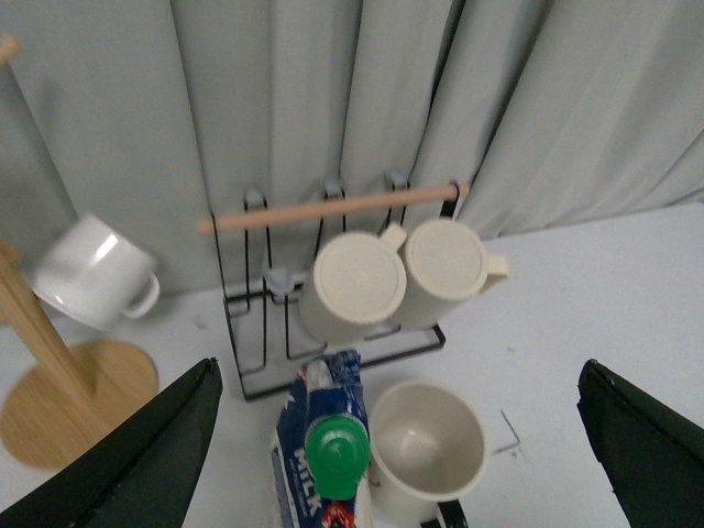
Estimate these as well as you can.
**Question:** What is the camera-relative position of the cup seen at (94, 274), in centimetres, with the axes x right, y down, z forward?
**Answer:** (-19.0, 0.3, 32.2)

